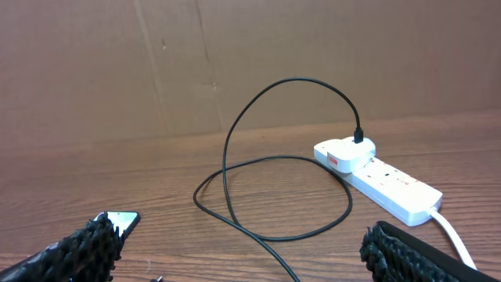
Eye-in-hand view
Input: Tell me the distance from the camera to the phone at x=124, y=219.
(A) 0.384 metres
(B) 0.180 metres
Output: (A) 0.384 metres
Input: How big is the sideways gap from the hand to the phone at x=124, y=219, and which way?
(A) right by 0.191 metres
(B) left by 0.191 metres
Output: (B) left by 0.191 metres
